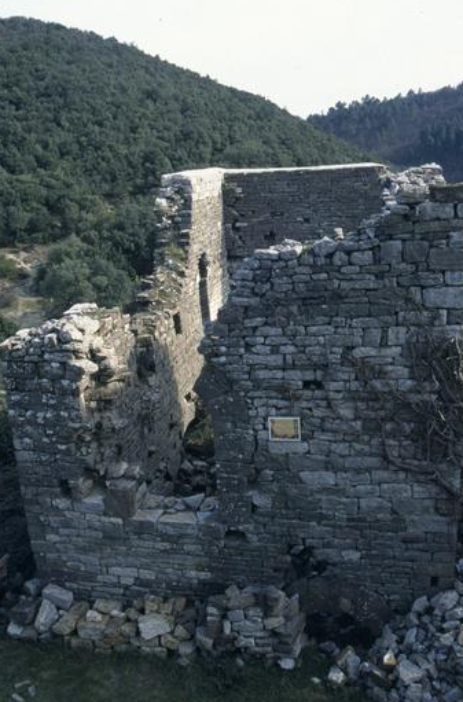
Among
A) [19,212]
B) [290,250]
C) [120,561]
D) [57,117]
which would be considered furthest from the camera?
[57,117]

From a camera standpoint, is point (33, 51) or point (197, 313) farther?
point (33, 51)

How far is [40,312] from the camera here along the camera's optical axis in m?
30.4

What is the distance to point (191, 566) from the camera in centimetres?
731

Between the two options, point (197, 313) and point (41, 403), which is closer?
point (41, 403)

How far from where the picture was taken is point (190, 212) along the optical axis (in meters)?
10.6

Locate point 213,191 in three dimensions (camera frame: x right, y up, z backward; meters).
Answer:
(-0.31, 2.76, -11.88)

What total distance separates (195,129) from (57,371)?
3664 cm

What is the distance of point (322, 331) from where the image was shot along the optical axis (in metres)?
6.31

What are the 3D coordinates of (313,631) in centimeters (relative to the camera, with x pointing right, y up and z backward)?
(86, -291, -711)

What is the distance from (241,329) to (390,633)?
131 inches

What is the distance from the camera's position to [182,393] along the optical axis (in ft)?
34.1

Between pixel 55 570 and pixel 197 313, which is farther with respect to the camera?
pixel 197 313

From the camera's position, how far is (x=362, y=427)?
649 centimetres

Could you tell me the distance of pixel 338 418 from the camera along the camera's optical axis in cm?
652

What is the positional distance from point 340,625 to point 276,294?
11.5 ft

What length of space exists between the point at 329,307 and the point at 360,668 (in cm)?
348

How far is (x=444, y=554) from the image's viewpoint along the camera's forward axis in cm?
668

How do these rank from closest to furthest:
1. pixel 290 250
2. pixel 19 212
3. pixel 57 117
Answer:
pixel 290 250 < pixel 19 212 < pixel 57 117

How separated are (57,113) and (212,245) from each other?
1445 inches

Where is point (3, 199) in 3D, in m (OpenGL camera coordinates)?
(-12.11, 8.02, -36.38)

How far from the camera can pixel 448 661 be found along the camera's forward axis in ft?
20.1

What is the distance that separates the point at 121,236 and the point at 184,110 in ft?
51.5
